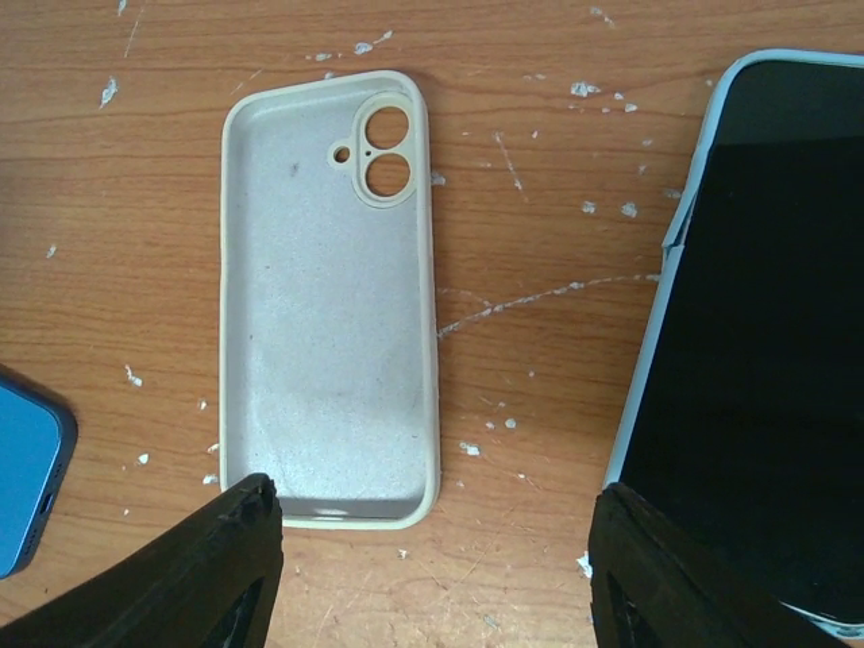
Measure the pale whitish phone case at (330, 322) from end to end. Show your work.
Real size ~ 15.1 cm
Edges: (330, 80), (330, 527)
Apparent size = 527 - 80 = 447 px
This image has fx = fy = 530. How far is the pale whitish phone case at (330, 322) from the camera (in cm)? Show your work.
Distance from the camera = focal length * real size / apparent size = 530 * 15.1 / 447 = 17.9 cm
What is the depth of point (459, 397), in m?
0.174
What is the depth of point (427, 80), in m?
0.187
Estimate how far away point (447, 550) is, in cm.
17.0
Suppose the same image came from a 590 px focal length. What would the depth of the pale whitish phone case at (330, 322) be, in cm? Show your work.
Distance from the camera = focal length * real size / apparent size = 590 * 15.1 / 447 = 19.9 cm
